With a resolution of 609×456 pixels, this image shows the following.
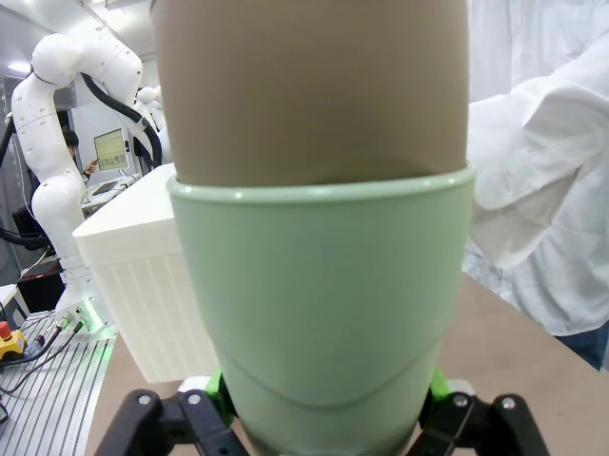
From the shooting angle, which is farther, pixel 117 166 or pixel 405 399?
pixel 117 166

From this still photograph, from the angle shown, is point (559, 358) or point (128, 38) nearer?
point (559, 358)

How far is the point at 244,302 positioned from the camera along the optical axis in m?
0.067

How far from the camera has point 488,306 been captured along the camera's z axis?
0.458m

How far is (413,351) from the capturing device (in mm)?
73

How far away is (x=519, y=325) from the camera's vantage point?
402 millimetres

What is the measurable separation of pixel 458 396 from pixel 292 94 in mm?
94

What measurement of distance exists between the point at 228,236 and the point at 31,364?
926mm

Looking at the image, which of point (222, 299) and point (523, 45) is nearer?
point (222, 299)

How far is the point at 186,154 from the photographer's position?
2.45 inches

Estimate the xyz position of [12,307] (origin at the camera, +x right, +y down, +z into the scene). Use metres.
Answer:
(-0.932, 0.226, 0.788)

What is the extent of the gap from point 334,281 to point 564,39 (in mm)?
591

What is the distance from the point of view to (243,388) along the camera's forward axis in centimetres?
8.3

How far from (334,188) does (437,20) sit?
0.117 feet

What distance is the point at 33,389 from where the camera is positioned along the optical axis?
0.538 m

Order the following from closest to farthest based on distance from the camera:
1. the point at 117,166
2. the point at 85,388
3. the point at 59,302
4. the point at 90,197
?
the point at 85,388 < the point at 59,302 < the point at 90,197 < the point at 117,166

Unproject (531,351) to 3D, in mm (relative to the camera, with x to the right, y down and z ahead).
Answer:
(286, 145, 351)

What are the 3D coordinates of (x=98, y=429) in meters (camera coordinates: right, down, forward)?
(-0.251, 0.234, 0.314)

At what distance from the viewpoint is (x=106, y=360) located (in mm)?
652

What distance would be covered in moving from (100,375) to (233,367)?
725 mm

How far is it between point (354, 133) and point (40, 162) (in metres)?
0.828

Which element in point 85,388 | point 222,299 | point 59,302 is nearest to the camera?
point 222,299

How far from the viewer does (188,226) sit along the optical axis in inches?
2.63
